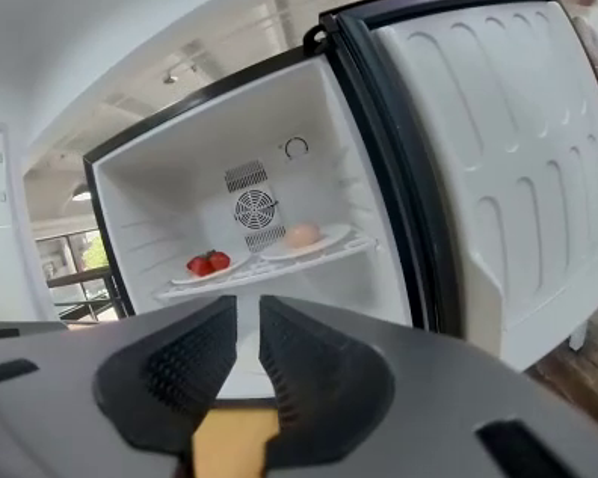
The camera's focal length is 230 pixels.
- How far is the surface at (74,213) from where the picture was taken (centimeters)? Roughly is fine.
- Depth: 310 cm.
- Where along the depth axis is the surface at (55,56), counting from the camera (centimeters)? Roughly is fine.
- Around 77 cm.
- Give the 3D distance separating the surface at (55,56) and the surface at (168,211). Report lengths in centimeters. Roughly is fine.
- Straight line: 212 cm.
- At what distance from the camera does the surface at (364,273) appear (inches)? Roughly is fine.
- 19 in, roughly.
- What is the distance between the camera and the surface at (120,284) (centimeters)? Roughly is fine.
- 29 cm, roughly.
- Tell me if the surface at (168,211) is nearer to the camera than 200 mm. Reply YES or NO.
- NO
